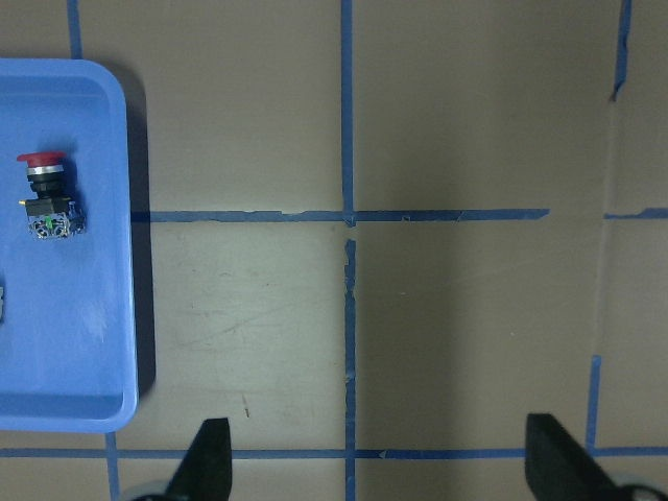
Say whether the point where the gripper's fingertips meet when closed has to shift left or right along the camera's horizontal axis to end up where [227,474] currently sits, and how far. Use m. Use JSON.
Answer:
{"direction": "left", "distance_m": 0.044}

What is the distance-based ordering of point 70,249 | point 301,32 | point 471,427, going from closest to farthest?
1. point 301,32
2. point 70,249
3. point 471,427

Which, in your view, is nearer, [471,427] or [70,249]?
[70,249]

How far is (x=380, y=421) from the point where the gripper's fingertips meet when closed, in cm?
34.1

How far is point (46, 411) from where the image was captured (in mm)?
458

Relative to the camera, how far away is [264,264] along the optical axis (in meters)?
0.457

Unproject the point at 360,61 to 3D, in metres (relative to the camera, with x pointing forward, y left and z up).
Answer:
(0.428, -0.021, 0.169)

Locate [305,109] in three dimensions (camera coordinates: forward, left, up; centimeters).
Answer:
(43.5, 2.8, 12.9)

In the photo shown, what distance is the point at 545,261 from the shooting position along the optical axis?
1.499 ft

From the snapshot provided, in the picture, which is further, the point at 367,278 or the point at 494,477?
the point at 494,477

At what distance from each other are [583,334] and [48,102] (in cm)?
54.3

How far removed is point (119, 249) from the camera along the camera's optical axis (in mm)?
428

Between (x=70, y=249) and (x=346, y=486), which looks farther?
(x=346, y=486)

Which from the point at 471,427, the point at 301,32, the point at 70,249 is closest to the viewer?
the point at 301,32

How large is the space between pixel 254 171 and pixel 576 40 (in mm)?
310

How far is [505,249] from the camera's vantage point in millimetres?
455

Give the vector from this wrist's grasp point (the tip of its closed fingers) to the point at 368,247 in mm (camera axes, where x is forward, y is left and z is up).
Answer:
(294, -18, 62)

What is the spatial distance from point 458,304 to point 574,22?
27.1 centimetres

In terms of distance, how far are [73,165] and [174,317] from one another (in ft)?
0.549

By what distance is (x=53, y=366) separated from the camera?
0.470m

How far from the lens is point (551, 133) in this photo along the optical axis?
1.438ft

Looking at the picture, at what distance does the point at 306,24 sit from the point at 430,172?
170 mm

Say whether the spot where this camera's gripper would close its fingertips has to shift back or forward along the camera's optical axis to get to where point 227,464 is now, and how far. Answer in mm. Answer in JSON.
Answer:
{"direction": "back", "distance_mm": 20}

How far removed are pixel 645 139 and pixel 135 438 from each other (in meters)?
0.566

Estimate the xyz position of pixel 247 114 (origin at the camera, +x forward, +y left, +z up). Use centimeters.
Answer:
(43.5, 8.0, 12.4)

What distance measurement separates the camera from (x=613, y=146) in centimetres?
44.1

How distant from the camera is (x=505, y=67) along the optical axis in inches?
16.91
